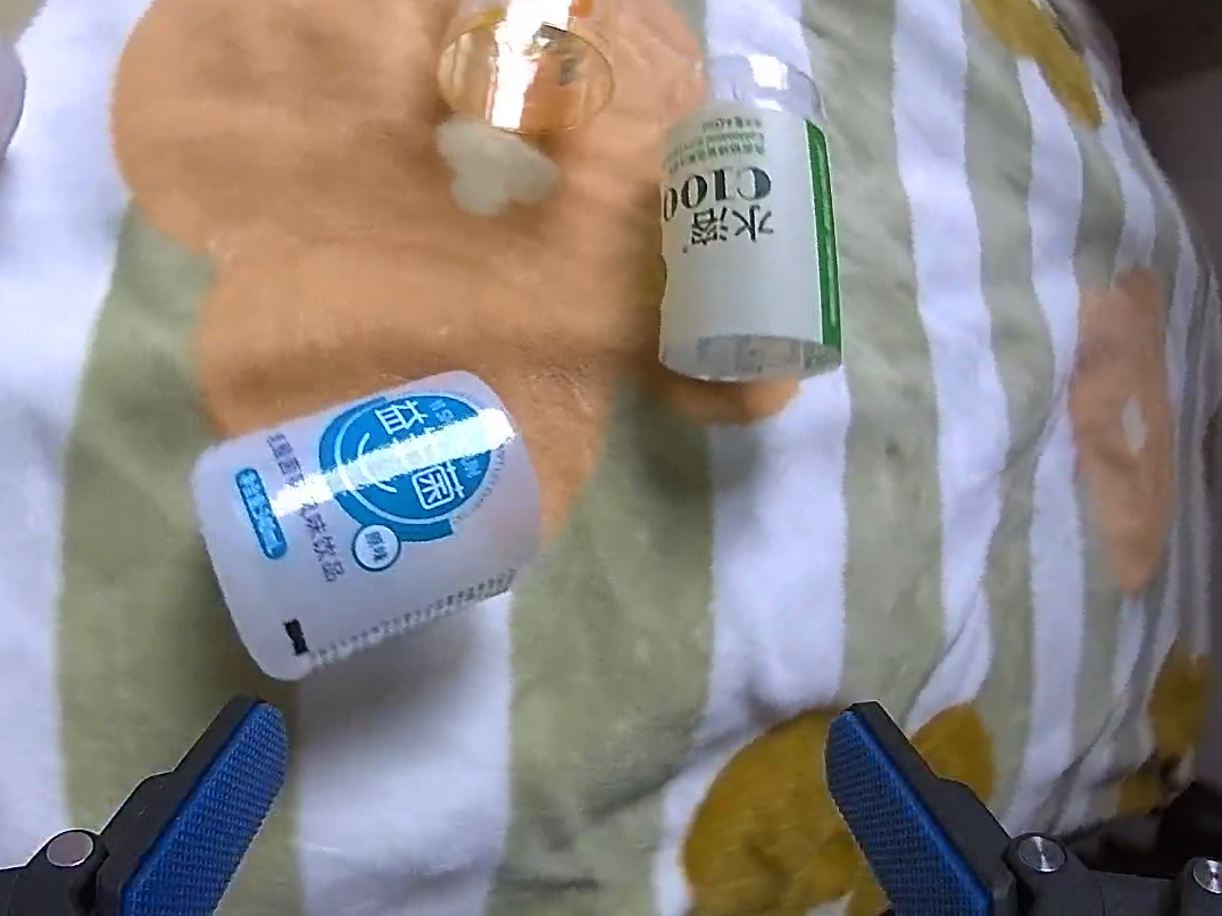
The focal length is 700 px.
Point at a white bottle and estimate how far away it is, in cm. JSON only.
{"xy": [359, 522], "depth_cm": 12.8}
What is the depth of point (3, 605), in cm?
14.8
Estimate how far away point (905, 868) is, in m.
0.079
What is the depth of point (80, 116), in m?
0.158
